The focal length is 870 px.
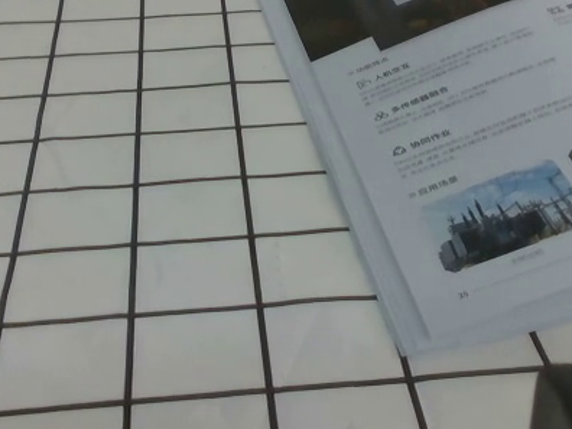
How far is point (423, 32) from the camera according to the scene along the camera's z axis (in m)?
0.475

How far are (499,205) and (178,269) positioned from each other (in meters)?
0.134

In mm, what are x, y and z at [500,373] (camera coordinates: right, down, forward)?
(76, 56, 312)

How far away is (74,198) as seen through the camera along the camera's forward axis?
1.286ft

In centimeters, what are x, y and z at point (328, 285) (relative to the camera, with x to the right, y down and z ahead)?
(1.7, 2.8, 34.7)

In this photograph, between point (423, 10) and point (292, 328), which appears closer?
point (292, 328)

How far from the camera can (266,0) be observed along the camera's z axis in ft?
1.783

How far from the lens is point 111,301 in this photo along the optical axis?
34.1cm

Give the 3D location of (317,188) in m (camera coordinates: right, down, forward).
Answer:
(0.014, -0.012, 0.396)

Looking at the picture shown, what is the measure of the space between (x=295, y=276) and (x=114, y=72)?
0.626ft

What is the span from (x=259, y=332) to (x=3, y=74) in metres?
0.240

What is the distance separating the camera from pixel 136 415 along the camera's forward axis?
0.299 metres

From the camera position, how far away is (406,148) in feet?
1.332

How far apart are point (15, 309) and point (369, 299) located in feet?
0.452

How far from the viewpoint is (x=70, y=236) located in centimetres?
37.2

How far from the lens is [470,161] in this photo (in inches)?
15.26

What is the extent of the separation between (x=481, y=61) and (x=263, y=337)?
197 millimetres

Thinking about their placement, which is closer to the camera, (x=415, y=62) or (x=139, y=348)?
(x=139, y=348)

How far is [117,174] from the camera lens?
0.405 metres

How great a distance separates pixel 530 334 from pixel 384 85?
6.72 inches

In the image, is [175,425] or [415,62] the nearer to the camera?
[175,425]
